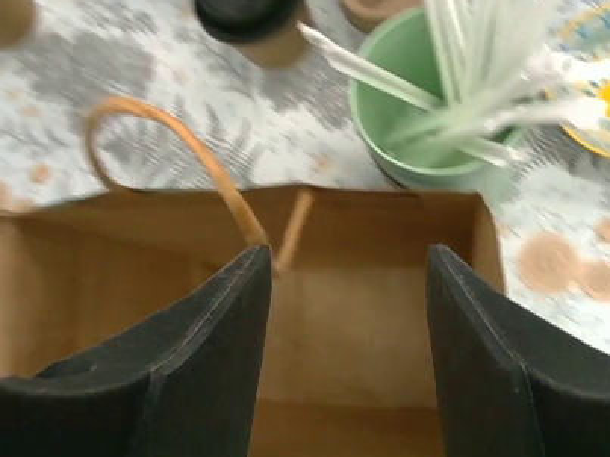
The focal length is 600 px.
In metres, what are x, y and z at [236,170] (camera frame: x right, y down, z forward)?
(-0.058, -0.051, 0.523)

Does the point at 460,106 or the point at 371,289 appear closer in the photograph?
the point at 460,106

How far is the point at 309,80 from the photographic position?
51.9 centimetres

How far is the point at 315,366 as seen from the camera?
469mm

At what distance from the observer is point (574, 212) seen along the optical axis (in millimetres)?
443

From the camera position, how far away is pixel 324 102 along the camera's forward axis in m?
0.51

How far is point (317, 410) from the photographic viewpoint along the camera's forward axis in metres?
0.45

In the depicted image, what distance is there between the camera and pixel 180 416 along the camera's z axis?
0.254 ft

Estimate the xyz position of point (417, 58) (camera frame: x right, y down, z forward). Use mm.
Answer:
(73, -111, 376)

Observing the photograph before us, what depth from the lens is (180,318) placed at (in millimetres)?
99

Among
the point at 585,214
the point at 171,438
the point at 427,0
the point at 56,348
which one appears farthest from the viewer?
the point at 585,214

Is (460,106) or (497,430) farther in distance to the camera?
(460,106)

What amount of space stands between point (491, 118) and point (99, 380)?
0.29m

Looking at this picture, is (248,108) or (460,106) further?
(248,108)

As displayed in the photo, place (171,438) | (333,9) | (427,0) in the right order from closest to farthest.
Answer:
(171,438) → (427,0) → (333,9)

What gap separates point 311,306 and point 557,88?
0.27 meters

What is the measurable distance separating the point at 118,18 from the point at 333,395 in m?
0.41

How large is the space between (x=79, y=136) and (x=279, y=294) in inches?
9.91

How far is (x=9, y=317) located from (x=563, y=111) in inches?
10.41

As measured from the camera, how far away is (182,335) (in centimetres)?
9.2

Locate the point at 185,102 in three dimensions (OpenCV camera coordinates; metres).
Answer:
(-0.109, -0.116, 0.548)

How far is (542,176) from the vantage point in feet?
1.49

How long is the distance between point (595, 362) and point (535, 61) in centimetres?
23.1
